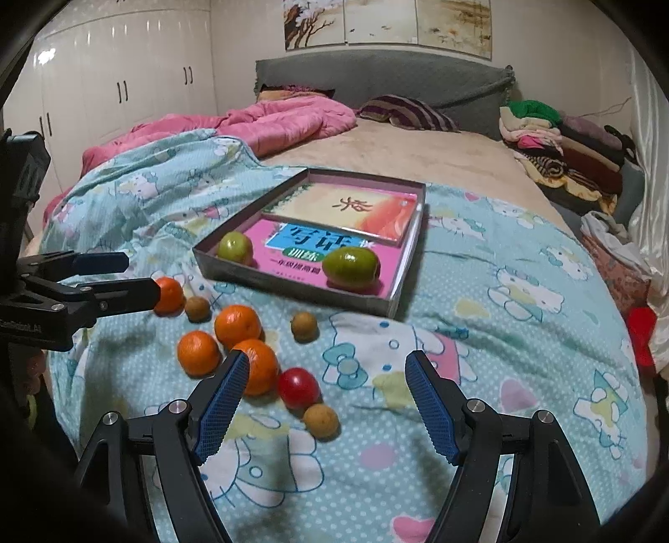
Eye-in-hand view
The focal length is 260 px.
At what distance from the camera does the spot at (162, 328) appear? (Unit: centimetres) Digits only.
21.6
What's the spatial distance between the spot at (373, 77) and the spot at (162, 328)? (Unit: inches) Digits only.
84.3
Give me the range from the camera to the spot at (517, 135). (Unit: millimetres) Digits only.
1027
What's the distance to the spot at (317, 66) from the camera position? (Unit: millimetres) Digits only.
1558
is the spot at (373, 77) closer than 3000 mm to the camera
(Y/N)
Y
